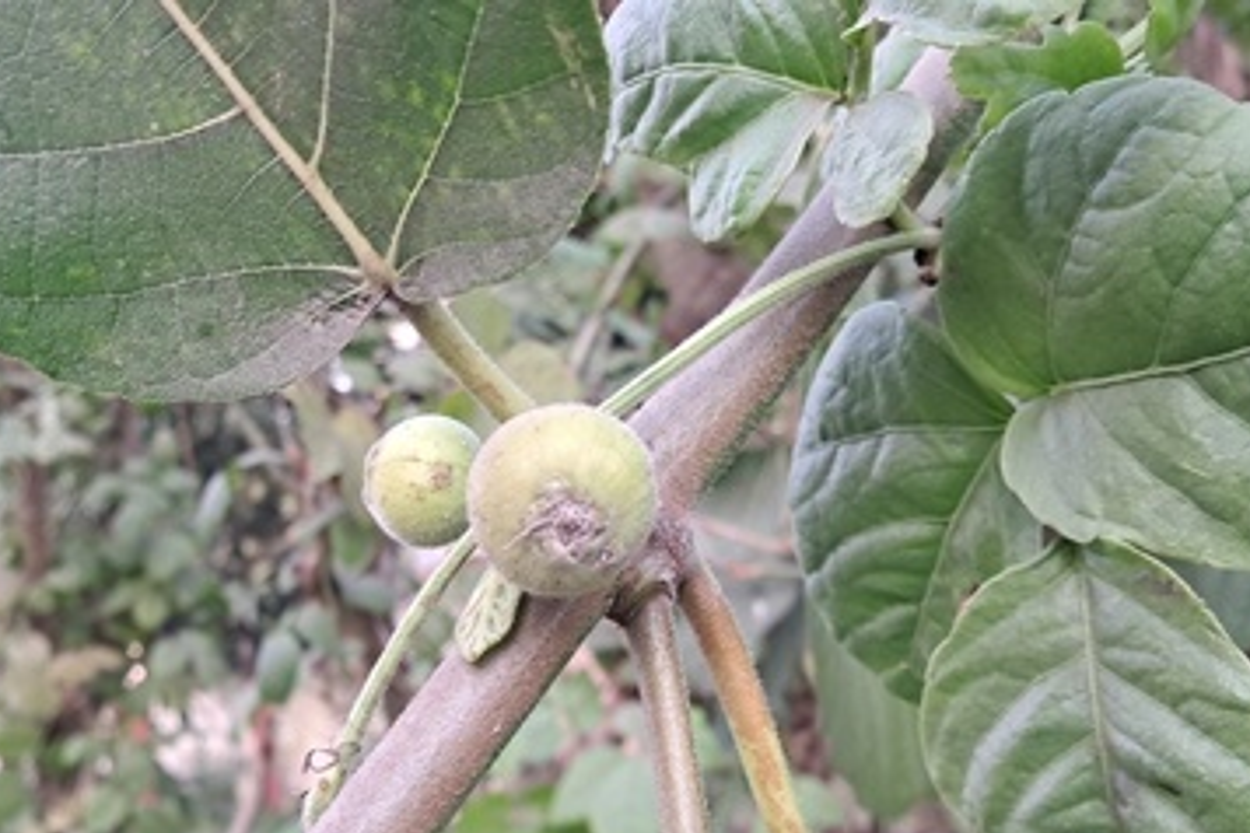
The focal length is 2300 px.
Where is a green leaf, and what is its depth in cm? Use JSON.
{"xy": [901, 491], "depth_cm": 34.9}
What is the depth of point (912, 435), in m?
0.347
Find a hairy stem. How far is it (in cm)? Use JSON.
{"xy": [761, 306], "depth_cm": 30.3}
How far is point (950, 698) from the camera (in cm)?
31.9
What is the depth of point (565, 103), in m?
0.278
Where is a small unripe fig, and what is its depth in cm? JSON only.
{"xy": [561, 498], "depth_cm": 26.3}
